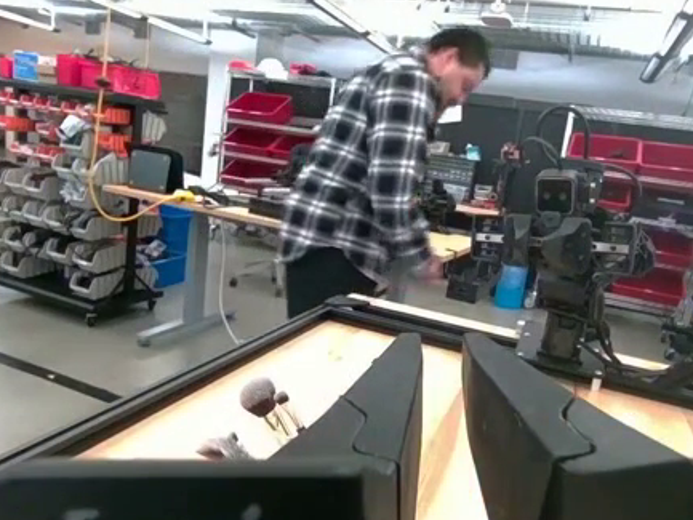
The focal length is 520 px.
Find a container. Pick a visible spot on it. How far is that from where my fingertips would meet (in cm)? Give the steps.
Where the fingertips would meet: at (444, 361), depth ≈ 11.0 cm
Container: at (258, 106), depth ≈ 500.2 cm
Forward = object depth - fingertip depth = 500.2 - 11.0 = 489.2 cm
Right of the fingertips ≈ -134.4 cm
Down from the fingertips ≈ -160.9 cm
Total distance = √(forward² + right² + down²) = √(489.2² + (-134.4)² + (-160.9)²) = 532.2 cm
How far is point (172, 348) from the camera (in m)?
2.74
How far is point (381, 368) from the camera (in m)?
0.09
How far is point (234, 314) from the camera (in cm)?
328.2
